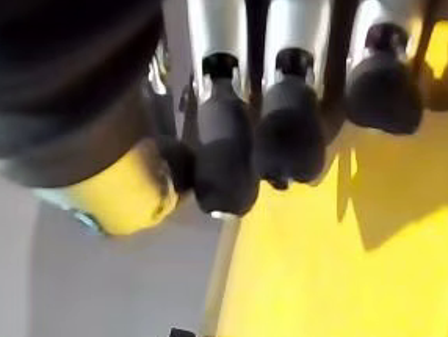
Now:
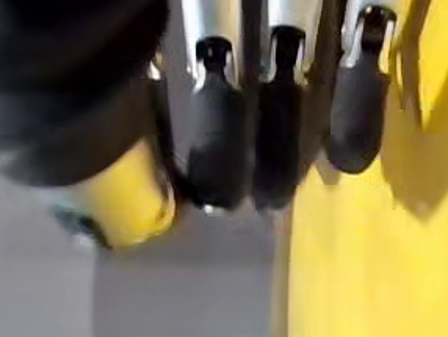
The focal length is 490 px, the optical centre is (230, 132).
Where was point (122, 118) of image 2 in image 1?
on the gripper
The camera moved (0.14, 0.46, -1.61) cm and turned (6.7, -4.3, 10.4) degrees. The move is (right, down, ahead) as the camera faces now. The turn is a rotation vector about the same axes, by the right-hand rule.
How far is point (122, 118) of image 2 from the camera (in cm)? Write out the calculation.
Same point in image 1: it moves with the camera, so can't triangulate
Estimated depth ≈ 8.0 cm
